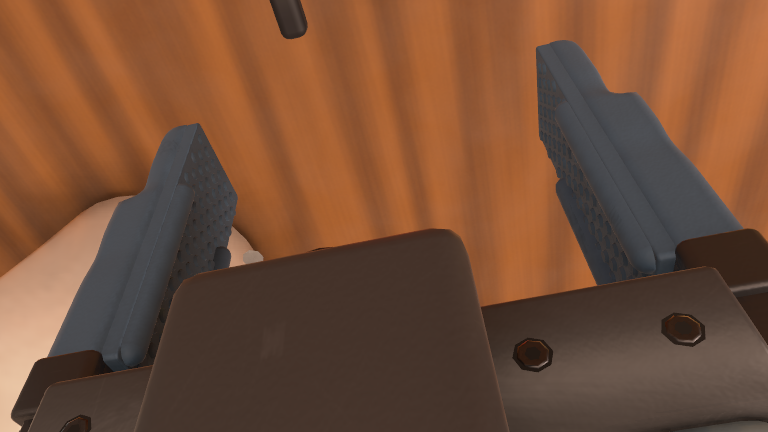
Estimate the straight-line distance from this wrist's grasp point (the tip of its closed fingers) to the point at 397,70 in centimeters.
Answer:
21.3

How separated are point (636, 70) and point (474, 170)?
0.12m

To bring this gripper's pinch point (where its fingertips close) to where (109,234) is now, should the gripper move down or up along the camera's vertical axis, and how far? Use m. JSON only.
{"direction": "down", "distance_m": 0.029}

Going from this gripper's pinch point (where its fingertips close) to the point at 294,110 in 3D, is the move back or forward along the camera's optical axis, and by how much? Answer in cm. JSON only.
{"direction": "forward", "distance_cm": 22.0}

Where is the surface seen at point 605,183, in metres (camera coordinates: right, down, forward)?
(0.040, -0.006, 0.102)

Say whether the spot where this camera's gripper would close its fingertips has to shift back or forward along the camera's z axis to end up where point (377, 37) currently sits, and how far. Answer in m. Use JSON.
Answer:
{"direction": "forward", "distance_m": 0.187}

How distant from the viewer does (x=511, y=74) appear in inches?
14.17

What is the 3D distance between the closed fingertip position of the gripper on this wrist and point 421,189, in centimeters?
26.5

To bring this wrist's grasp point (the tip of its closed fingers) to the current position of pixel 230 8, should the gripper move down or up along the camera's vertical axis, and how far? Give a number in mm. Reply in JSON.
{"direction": "up", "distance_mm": 99}

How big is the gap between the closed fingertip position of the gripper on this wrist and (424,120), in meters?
0.23

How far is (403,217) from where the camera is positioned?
43.7 cm

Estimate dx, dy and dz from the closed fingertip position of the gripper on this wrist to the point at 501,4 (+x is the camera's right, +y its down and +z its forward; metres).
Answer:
(0.073, -0.101, 0.175)

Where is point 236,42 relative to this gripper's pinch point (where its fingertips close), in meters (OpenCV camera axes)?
(-0.089, -0.083, 0.189)

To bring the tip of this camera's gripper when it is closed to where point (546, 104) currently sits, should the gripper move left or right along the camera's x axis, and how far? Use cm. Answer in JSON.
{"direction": "right", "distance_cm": 4.5}

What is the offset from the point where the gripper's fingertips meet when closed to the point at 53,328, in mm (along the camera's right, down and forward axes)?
(-168, 83, 132)

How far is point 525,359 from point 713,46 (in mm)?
360

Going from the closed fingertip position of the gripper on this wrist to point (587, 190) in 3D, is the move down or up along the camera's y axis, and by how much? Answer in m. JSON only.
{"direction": "down", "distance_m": 0.019}

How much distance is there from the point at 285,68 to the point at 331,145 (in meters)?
0.06

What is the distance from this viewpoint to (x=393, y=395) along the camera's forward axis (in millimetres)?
44

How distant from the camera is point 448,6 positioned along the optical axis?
332mm
